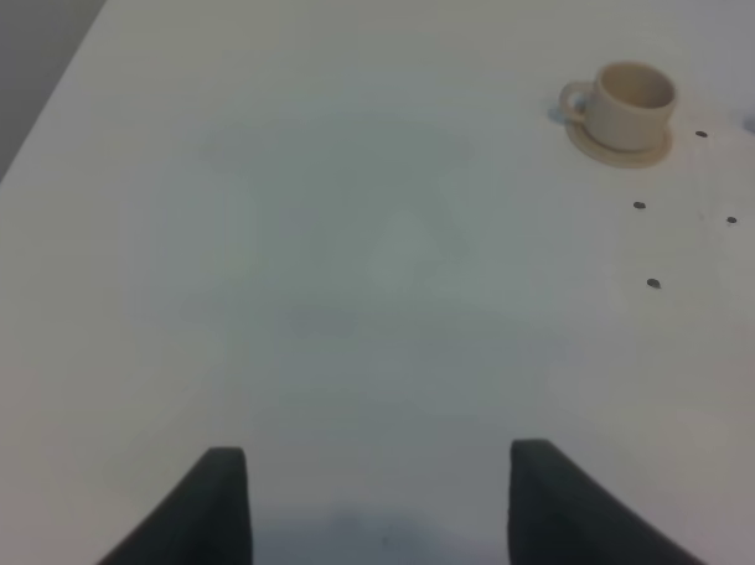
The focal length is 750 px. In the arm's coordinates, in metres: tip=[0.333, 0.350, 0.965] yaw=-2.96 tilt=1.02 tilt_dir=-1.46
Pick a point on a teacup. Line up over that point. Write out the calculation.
Teacup: at (632, 99)
Spot straight below the gripper: below the image
Error right in the image ≈ 0.177 m
Error up in the image ≈ 0.293 m
Image right, in the arm's axes = (cos(yaw), sin(yaw)) = (cos(-2.96), sin(-2.96)) = (-0.984, -0.181)
Image up, in the arm's axes = (-sin(yaw), cos(yaw)) = (0.181, -0.984)
Move = error right · image right + error up · image up = 0.177 · (-0.984, -0.181) + 0.293 · (0.181, -0.984) = (-0.121, -0.320) m
New position = tip + move = (0.333, 0.350) + (-0.121, -0.320) = (0.212, 0.030) m
Distance to move = √((-0.121)² + (-0.320)²) = 0.342 m
Lined up before moving (within 0.02 m)? 0.342 ≥ 0.02, so no
